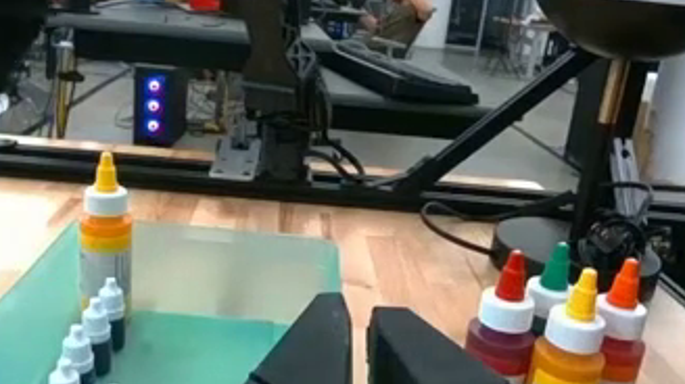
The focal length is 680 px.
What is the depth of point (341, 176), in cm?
101.4
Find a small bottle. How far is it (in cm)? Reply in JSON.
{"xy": [500, 339], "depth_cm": 36.1}
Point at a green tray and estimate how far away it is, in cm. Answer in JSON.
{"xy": [226, 284], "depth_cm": 58.9}
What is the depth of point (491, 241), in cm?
84.9
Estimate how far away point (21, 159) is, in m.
0.938
